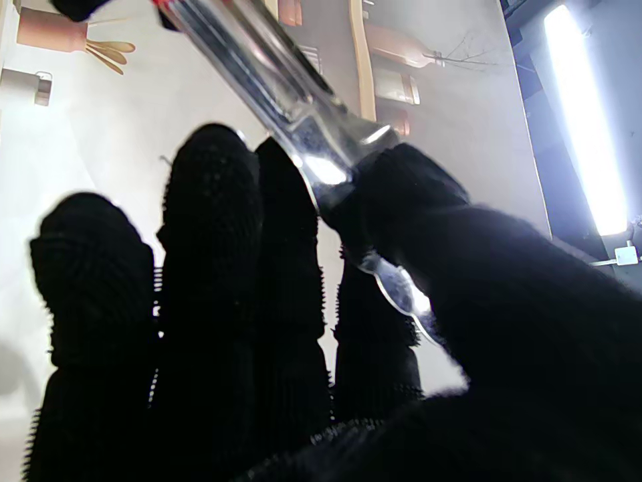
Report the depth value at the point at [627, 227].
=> approx. 1.69 m
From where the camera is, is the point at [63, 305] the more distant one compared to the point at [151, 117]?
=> no
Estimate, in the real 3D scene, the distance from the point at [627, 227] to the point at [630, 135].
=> approx. 0.39 m
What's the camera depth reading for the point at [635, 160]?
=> approx. 1.70 m
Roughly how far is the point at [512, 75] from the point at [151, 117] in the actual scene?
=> approx. 0.81 m
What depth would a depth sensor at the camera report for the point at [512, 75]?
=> approx. 0.89 m
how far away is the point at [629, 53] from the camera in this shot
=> approx. 1.56 m
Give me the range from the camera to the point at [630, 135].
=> approx. 1.68 m
